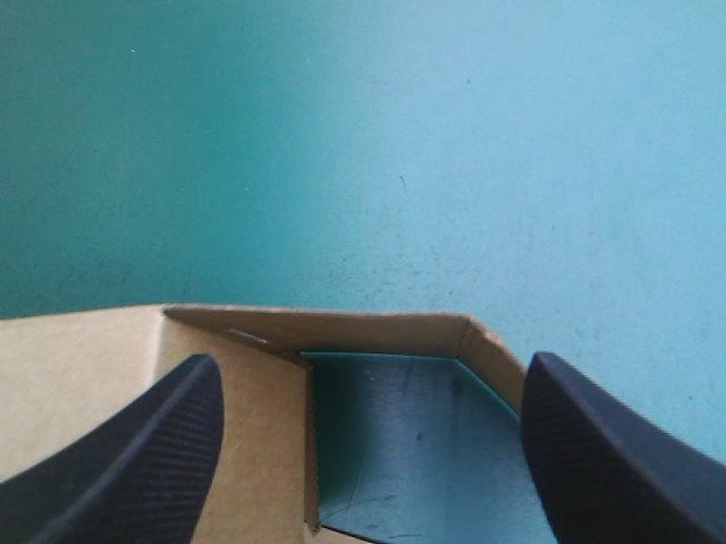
Give me the range from the camera to point (x=408, y=260).
=> 37.3 centimetres
What distance separates point (x=23, y=77) from the camera?
=> 46.6 centimetres
Let me know the depth of point (x=356, y=481).
=> 33.9 centimetres
